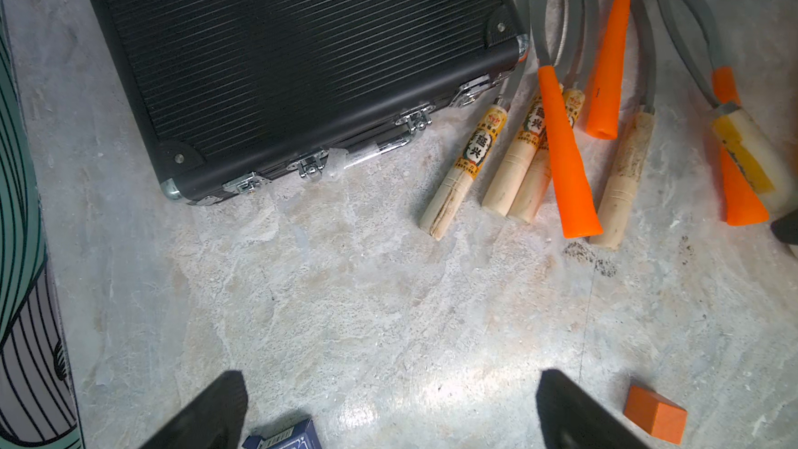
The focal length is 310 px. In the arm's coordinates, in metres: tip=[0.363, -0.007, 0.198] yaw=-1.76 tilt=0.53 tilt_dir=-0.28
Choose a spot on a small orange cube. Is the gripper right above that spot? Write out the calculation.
Small orange cube: pixel (649, 409)
Where the gripper would land: (380, 276)
Offset right in the image ≈ 0.241 m
Offset up in the image ≈ -0.112 m
Image right, in the arm's axes = (cos(yaw), sin(yaw)) = (cos(-1.76), sin(-1.76)) = (-0.188, -0.982)
Image up, in the arm's axes = (-sin(yaw), cos(yaw)) = (0.982, -0.188)
Move = offset right · image right + offset up · image up = 0.241 · (-0.188, -0.982) + (-0.112) · (0.982, -0.188) = (-0.155, -0.216) m
Target = tip + move = (0.363, -0.007) + (-0.155, -0.216) = (0.208, -0.223) m
Length of the move = √((-0.155)² + (-0.216)²) = 0.266 m
Lined up (within 0.02 m)? 0.266 ≥ 0.02, so no
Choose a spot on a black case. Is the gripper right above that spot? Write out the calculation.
Black case: pixel (288, 41)
Where the gripper would land: (380, 276)
Offset right in the image ≈ -0.068 m
Offset up in the image ≈ 0.172 m
Image right, in the arm's axes = (cos(yaw), sin(yaw)) = (cos(-1.76), sin(-1.76)) = (-0.188, -0.982)
Image up, in the arm's axes = (-sin(yaw), cos(yaw)) = (0.982, -0.188)
Move = offset right · image right + offset up · image up = -0.068 · (-0.188, -0.982) + 0.172 · (0.982, -0.188) = (0.182, 0.034) m
Target = tip + move = (0.363, -0.007) + (0.182, 0.034) = (0.545, 0.027) m
Length of the move = √(0.182² + 0.034²) = 0.185 m
Lined up (within 0.02 m)? 0.185 ≥ 0.02, so no
